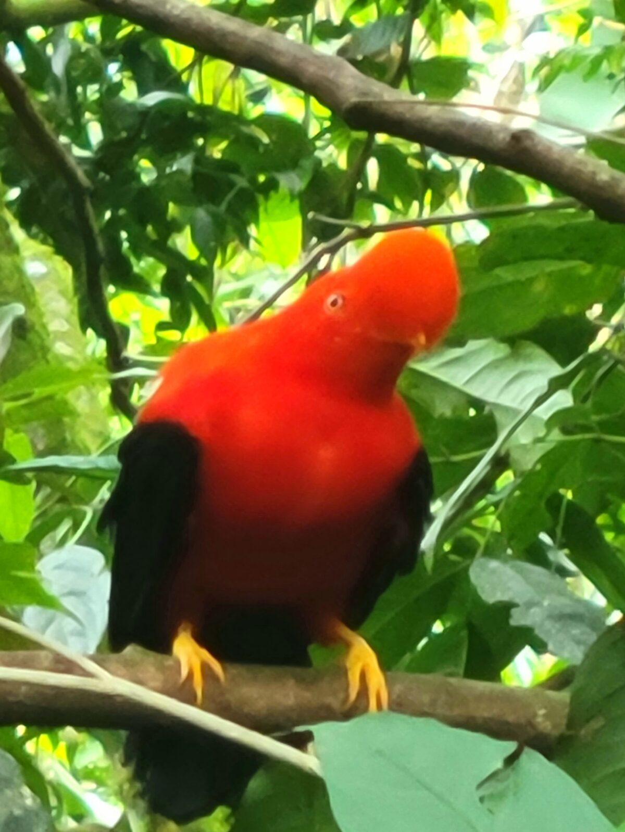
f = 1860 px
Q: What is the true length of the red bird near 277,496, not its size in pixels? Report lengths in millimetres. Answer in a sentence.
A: The longest measurement of the red bird near 277,496 is around 310 millimetres.
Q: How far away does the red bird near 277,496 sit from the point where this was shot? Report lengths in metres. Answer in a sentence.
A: Measured from the camera, the red bird near 277,496 is 0.917 metres away.
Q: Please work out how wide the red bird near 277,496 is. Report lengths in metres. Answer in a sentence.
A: The real-world width of the red bird near 277,496 is close to 0.157 metres.
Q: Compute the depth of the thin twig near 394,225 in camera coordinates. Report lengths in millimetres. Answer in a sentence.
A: From the viewpoint of this photo, the thin twig near 394,225 is 891 millimetres away.
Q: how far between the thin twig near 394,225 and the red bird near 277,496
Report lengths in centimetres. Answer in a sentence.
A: The straight-line distance between the thin twig near 394,225 and the red bird near 277,496 is 14.5 centimetres.
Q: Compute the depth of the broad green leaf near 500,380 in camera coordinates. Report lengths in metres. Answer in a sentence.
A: Relative to the camera, the broad green leaf near 500,380 sits at a depth of 0.939 metres.
